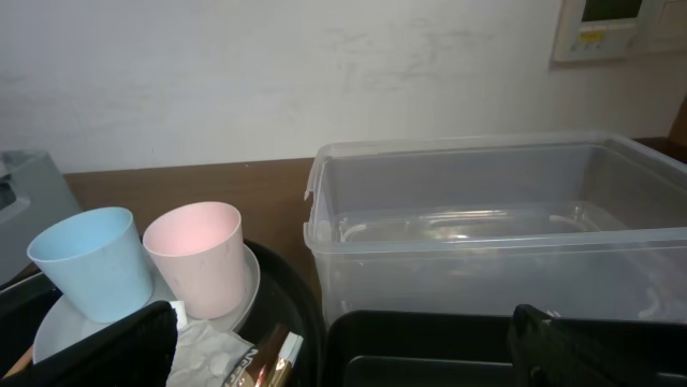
Between the point at 287,225 and the point at 248,192, which is further from where the shot was taken?
point at 248,192
Determine the distance from the point at 146,198 to the point at 301,166. I need it in centimetres. Digits only.
24.7
Could you estimate how far the point at 326,134 is from the camera? I need it in centimetres. Digits only.
61.0
Please tell me the depth of the point at 146,198 as seen from the camera. I need it in centimetres. Digits only.
53.7
How far apart, point to point, are the point at 106,127 and the point at 248,192? I need it in centimetres. Digits only.
30.0
What depth does the camera see the point at 301,166 at? I need it in centimetres. Digits only.
59.9
If I'm looking through this camera, how far away is the point at 106,127? I need it in centimetres. Digits only.
60.1
Tell me the distance from the viewpoint to the point at 102,48. I need it in centimetres. Digits only.
53.9
